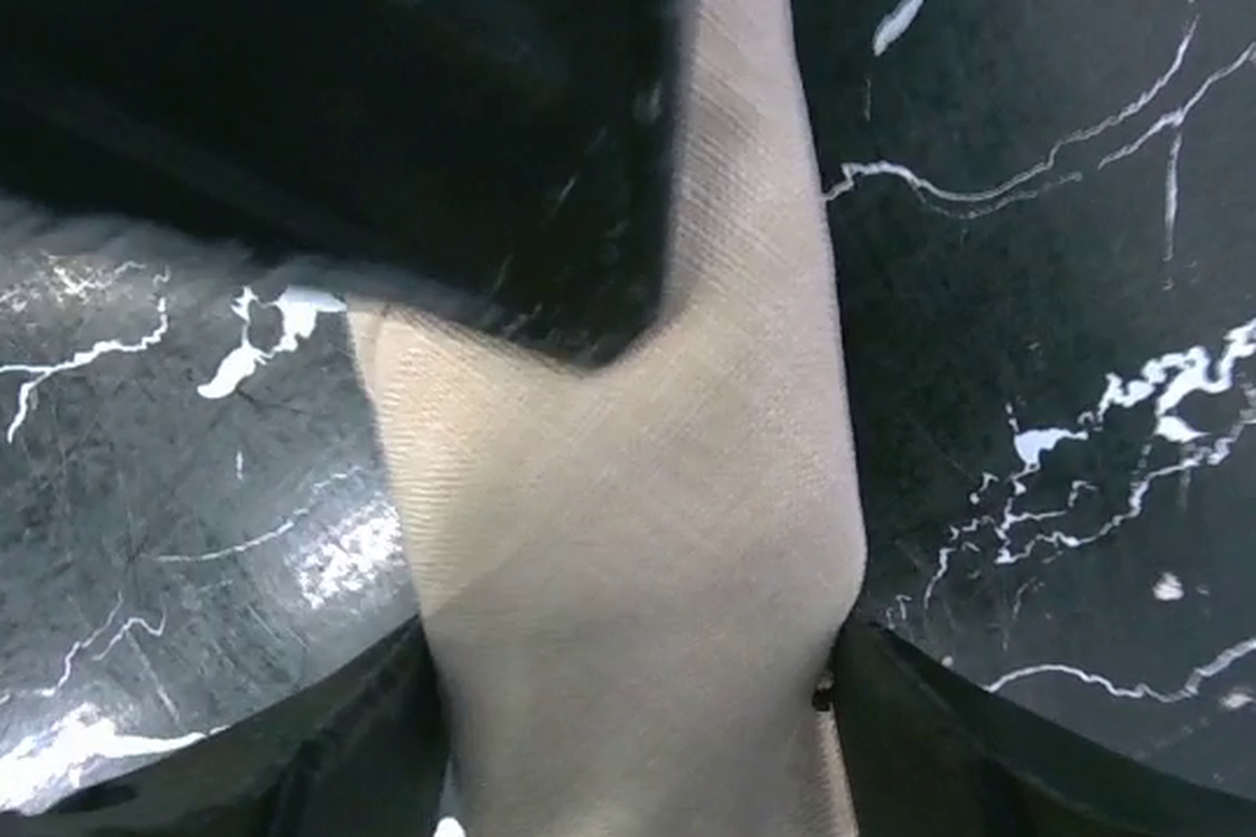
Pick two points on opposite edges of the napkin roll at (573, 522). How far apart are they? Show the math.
True size ≈ 6.2 cm
Edge pixels: (405, 542), (856, 490)
Size in pixels = √((856 - 405)² + (542 - 490)²) = 454 px
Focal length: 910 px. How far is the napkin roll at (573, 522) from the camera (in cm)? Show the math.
Depth = focal length × true size / size in pixels = 910 × 6.2 / 454 = 12.4 cm
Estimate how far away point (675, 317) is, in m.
0.110
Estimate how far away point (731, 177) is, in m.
0.110
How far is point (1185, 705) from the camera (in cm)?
16.3
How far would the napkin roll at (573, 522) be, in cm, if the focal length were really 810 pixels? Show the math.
Depth = focal length × true size / size in pixels = 810 × 6.2 / 454 = 11.1 cm
